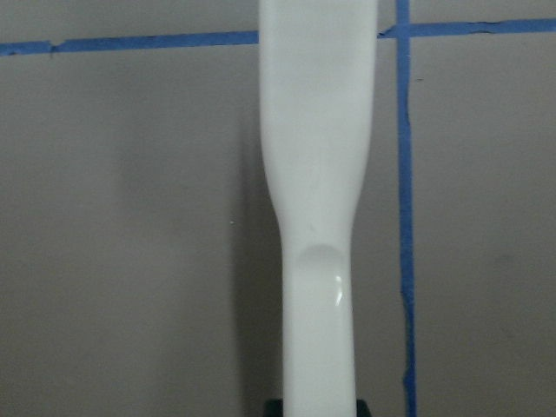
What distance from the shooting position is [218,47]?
0.307 metres

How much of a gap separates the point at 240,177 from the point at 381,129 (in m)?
0.113

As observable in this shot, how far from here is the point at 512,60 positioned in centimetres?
29.9

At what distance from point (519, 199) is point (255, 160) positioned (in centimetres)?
19.9

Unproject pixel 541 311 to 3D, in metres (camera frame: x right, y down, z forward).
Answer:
(0.193, 0.077, 0.295)

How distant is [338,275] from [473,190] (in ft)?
0.642

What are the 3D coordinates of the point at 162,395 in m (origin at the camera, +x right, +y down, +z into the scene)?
(-0.088, 0.143, 0.304)

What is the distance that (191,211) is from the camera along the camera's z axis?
0.306 m

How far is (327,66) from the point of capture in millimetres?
156

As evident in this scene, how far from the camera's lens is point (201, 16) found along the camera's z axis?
1.011ft

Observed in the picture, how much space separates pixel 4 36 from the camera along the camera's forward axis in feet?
1.030

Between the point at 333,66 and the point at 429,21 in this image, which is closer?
the point at 333,66

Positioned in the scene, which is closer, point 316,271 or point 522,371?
point 316,271

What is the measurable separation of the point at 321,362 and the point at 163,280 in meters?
0.192

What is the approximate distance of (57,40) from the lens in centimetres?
31.2

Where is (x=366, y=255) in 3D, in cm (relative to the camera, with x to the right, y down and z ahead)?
(6.5, 3.6, 30.1)

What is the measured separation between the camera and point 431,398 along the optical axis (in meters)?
0.297

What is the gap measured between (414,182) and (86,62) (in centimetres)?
26.8

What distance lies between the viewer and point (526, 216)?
29.7 centimetres

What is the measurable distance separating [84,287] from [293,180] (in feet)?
0.753

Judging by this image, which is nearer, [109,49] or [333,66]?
[333,66]
